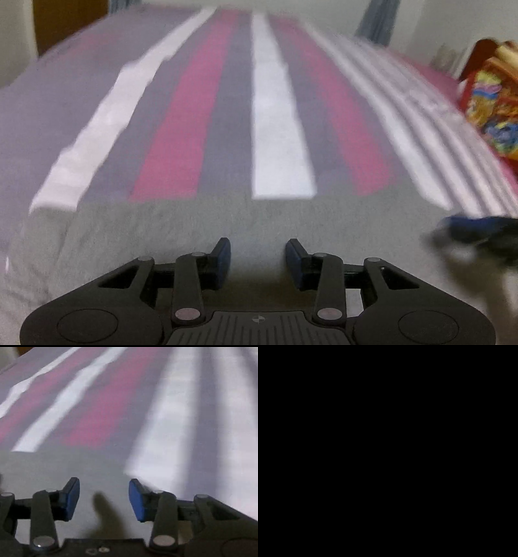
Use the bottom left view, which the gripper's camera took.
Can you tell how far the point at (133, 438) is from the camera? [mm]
239 mm
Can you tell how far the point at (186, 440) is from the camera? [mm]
224 mm
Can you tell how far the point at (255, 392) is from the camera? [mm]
263 mm
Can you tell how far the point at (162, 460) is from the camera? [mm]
209 mm
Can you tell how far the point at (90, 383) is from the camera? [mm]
363 mm
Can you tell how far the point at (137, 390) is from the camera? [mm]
314 mm
